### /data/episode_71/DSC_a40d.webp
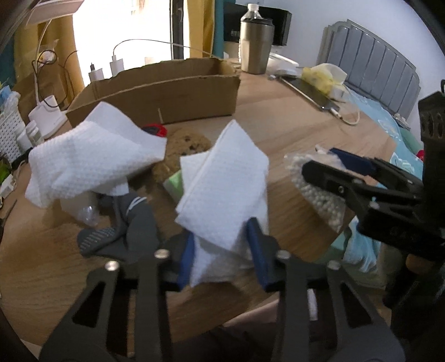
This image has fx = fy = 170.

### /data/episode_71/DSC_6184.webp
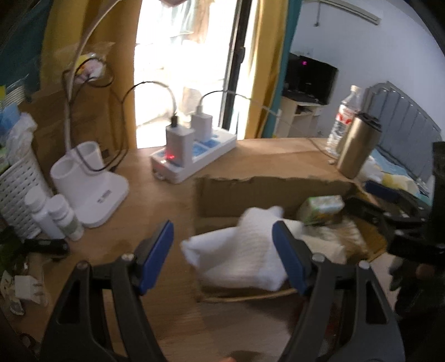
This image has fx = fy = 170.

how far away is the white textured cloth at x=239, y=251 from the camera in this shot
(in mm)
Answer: 132
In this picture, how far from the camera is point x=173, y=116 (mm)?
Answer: 235
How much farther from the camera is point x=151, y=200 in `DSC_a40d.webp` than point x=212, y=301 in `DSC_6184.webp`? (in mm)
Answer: 63
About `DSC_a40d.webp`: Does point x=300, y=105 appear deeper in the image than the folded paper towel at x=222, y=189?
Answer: Yes.
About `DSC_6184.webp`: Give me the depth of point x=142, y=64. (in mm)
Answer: 1257
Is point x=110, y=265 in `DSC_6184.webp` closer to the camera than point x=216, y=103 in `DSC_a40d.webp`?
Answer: Yes.
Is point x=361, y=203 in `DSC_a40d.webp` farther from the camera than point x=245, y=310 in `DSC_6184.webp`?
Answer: No.
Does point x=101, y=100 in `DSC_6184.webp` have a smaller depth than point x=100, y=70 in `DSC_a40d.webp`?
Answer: Yes.
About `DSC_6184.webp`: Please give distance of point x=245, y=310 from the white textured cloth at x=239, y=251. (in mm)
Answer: 80
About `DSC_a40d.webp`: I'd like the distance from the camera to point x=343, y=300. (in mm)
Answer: 46
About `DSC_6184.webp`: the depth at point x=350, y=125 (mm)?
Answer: 315
